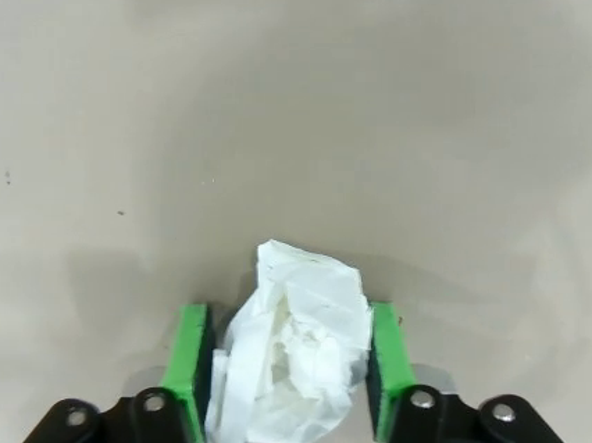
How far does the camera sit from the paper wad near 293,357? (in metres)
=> 0.125 metres
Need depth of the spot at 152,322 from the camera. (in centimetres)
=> 15.5 centimetres
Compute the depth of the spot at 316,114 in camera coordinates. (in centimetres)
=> 12.1 centimetres
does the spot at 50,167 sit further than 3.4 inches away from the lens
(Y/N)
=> Y
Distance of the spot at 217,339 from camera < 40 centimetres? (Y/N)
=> Y
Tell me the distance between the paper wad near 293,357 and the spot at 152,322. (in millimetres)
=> 54 millimetres
